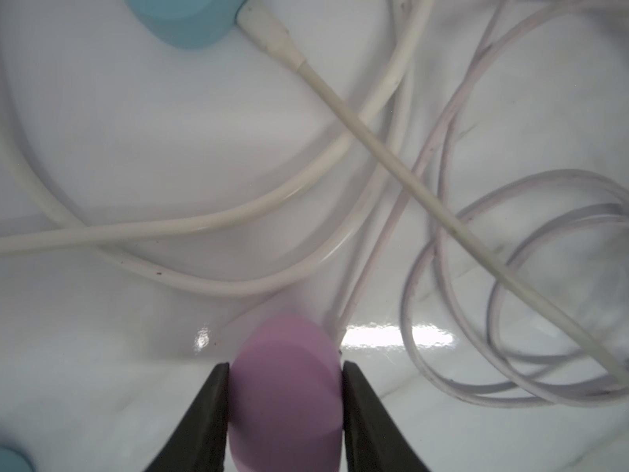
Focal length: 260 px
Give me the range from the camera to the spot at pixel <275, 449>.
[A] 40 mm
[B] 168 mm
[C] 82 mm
C
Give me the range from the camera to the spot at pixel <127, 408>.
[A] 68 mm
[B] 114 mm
B
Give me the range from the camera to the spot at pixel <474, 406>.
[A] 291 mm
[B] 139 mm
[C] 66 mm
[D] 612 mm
B
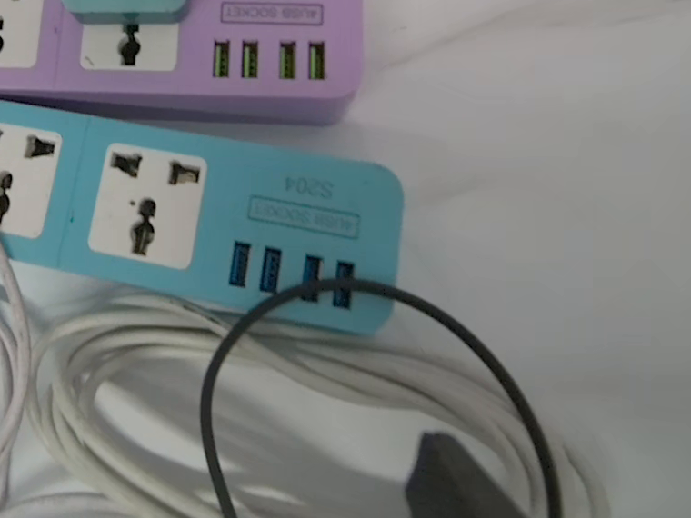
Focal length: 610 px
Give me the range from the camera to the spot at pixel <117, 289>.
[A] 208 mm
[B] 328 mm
A
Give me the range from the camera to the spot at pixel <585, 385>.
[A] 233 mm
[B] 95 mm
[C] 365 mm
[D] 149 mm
A
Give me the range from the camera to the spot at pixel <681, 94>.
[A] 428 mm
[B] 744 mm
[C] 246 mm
C
